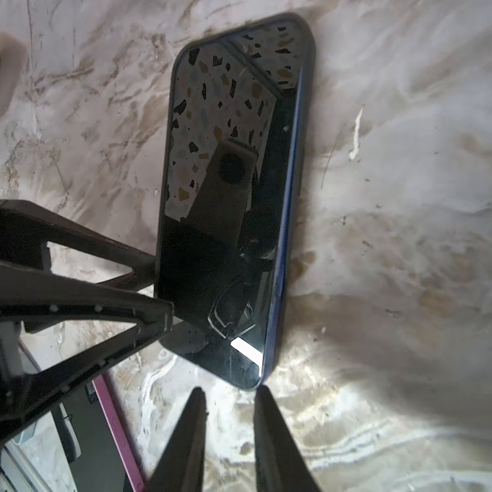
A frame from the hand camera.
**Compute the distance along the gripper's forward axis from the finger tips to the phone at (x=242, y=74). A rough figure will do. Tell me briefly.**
0.08 m along the approach axis.

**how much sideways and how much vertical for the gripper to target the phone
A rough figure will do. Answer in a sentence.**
Adjust 0.01 m to the right and 0.10 m up.

